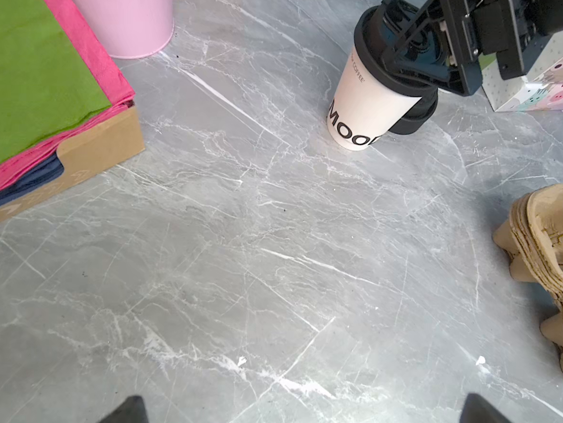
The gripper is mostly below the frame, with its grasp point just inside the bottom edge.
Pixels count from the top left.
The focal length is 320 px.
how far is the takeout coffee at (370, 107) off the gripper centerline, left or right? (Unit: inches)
right by 2.5
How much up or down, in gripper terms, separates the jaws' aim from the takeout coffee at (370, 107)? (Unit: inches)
up by 1.9
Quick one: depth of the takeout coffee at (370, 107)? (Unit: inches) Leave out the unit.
11.7
